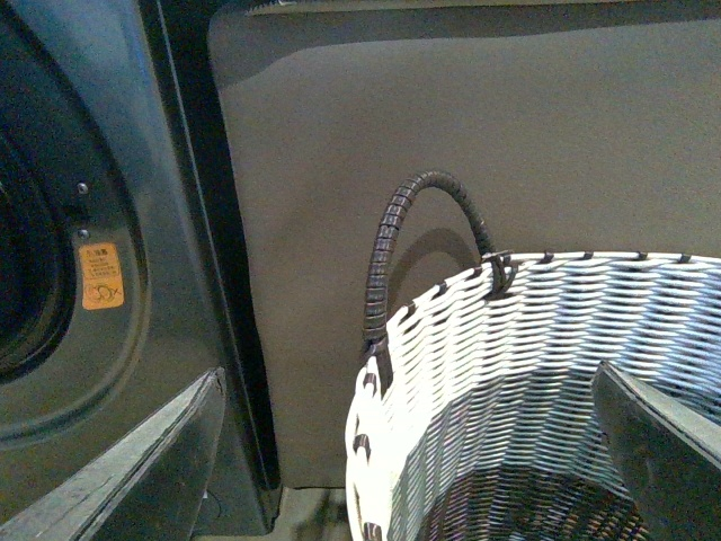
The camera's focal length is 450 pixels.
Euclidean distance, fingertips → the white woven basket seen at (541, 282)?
It's 286 millimetres.
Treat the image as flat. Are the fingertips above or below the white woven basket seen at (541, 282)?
The fingertips appear below the white woven basket seen at (541, 282) in the image.
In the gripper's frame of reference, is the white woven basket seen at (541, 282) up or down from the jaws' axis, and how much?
You'd move 111 millimetres down.
